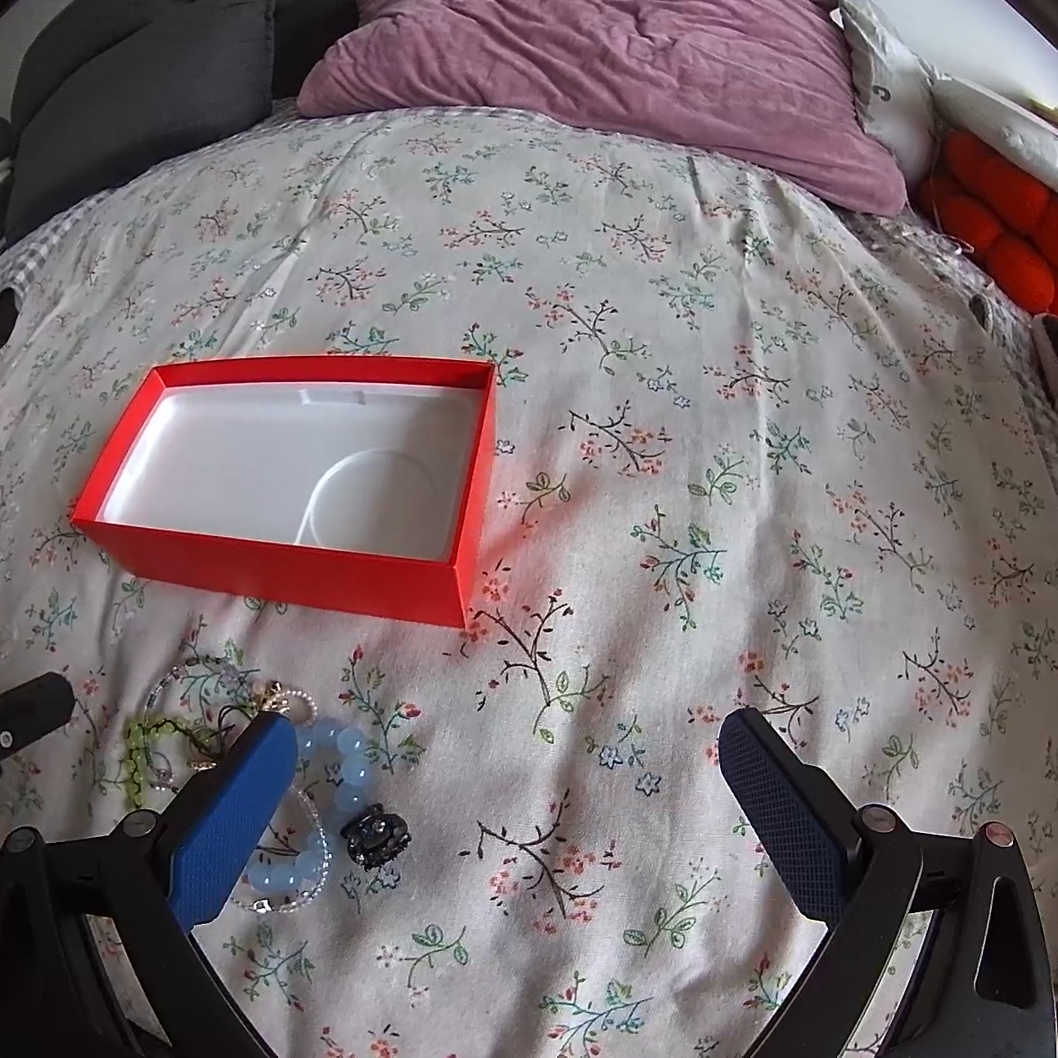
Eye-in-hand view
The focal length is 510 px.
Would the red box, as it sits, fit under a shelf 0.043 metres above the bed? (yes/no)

No.

